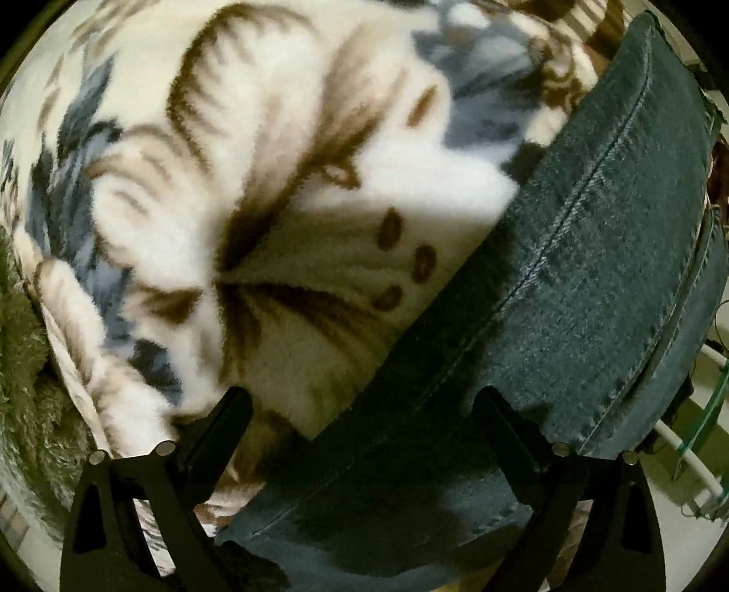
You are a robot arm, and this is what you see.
> What's the depth to the spot at (121, 335)? Answer in millimetres. Answer in a sentence.
The distance from the camera to the spot at (121, 335) comes out to 83 mm.
> What is the depth value of the spot at (538, 286)? Answer in millimetres. Answer in a sentence.
The distance between the lens and the spot at (538, 286) is 83 mm.
> Tell me if the spot at (485, 150) is nearer to the camera than 100 mm.
yes
> How far from the camera would you say the spot at (419, 155) is? Answer in millimetres. Answer in a sentence.
Relative to the camera, the spot at (419, 155) sits at a depth of 70 mm.
> how far is the spot at (538, 286) from the spot at (485, 150) in real life
Answer in millimetres. Answer in a sentence.
distance from the spot at (485, 150) to the spot at (538, 286) is roughly 49 mm
> From where this photo was taken, how far away is the spot at (534, 146)? Answer in millimetres. Answer in a sentence.
From the lens, the spot at (534, 146) is about 68 mm away.
> How far away from the viewer does the spot at (479, 324) sit? Answer in millimetres. Answer in a sentence.
Judging by eye, the spot at (479, 324) is 88 mm from the camera.
